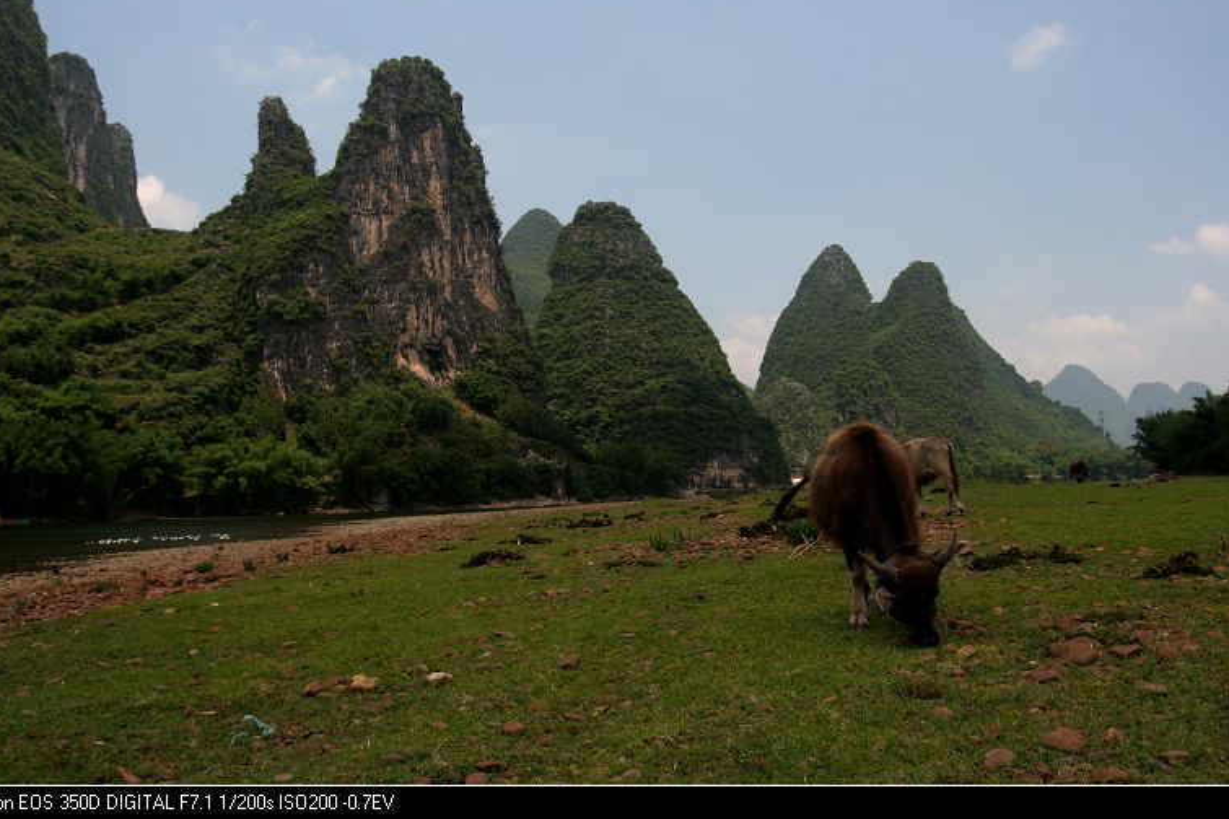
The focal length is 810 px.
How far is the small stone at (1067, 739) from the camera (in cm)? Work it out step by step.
Edges: (1045, 734), (1086, 744)
Physical size ≈ 26.1 cm
Size in pixels = √((1086 - 1045)² + (744 - 734)²) = 42 px
Depth = focal length · physical size / size in pixels = 810 · 26.1 / 42 = 503.4 cm
